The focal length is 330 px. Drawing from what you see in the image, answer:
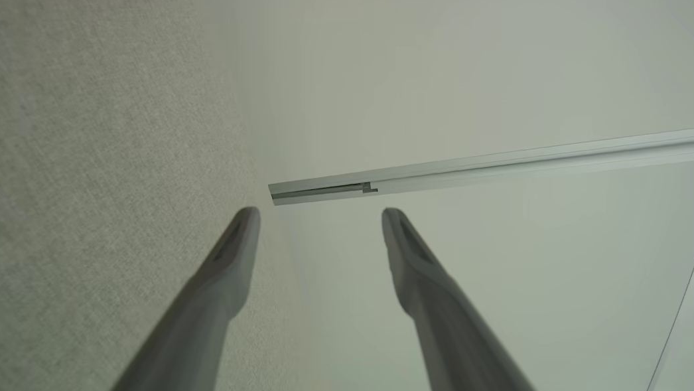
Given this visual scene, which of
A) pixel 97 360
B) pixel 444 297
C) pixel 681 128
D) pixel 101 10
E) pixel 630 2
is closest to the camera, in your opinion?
pixel 444 297

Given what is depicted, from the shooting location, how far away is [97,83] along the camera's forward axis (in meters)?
0.171

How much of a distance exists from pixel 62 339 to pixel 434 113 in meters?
0.676

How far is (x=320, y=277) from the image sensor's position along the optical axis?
91.5 centimetres

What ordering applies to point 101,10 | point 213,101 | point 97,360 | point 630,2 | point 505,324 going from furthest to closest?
point 505,324 → point 630,2 → point 213,101 → point 101,10 → point 97,360

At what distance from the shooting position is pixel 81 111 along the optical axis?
158 mm

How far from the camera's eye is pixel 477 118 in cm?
68.9

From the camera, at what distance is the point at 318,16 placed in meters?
0.608

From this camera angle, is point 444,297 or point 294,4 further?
point 294,4

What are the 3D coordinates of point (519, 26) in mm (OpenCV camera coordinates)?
(321, -314, 610)

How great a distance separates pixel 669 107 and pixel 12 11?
97.5cm

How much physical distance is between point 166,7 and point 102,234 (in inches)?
7.53

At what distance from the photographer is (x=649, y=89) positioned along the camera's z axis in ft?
2.142

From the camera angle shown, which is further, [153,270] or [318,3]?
[318,3]

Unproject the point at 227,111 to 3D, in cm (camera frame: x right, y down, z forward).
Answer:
(-12.8, -9.0, 34.1)

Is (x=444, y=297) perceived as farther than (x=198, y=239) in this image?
No

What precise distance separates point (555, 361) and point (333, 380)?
2.301 feet

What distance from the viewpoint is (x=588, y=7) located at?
59.1 cm

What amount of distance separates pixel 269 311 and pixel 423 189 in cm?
51.7

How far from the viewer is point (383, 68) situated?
64.8 cm

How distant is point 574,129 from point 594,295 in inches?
19.32

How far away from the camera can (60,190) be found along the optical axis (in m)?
0.143

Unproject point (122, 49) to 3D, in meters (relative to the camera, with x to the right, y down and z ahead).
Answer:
(-0.140, -0.091, 0.192)
